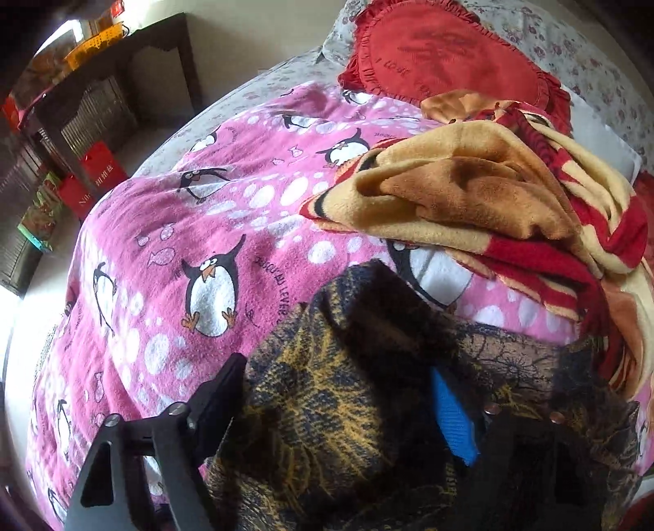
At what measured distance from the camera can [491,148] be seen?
112 millimetres

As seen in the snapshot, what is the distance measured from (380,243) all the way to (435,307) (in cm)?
4.1

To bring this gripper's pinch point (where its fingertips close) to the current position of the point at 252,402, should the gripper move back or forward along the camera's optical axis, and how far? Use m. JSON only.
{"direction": "back", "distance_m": 0.045}

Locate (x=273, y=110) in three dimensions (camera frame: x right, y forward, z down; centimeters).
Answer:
(-6.8, 24.6, -21.8)

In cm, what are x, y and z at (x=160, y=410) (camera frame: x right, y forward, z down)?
(-10.1, 11.2, 7.3)

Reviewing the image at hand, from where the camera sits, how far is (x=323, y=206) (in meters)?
0.115

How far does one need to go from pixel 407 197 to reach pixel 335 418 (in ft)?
0.302

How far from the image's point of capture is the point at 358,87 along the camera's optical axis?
0.336 meters

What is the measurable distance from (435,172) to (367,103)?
11.23 inches

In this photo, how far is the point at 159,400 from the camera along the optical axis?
11.2 cm

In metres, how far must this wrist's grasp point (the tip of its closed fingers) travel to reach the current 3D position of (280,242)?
0.068

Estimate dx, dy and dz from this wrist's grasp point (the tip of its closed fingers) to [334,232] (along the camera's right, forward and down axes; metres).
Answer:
(0.002, 0.000, -0.066)

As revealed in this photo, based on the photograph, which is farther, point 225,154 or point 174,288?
point 225,154

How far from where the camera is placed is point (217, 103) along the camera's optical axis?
339 mm

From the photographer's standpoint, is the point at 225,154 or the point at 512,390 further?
the point at 225,154

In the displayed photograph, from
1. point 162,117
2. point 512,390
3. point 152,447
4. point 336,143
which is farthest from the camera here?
point 162,117

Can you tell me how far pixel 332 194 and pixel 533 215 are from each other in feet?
0.324

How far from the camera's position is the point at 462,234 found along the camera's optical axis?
102 mm

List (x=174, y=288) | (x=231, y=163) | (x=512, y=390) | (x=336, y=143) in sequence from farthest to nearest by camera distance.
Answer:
1. (x=231, y=163)
2. (x=336, y=143)
3. (x=174, y=288)
4. (x=512, y=390)

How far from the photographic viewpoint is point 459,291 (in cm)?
10.7

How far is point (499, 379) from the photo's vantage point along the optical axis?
9.0 centimetres

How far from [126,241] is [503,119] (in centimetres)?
29.2

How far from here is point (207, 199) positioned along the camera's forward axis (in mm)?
172

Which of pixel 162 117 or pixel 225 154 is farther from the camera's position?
pixel 162 117

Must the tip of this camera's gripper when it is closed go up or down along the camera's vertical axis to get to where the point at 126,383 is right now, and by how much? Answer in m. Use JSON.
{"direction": "down", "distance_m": 0.028}

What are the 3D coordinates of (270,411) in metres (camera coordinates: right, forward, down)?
(-0.021, 0.082, 0.045)

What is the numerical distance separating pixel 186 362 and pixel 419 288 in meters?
0.122
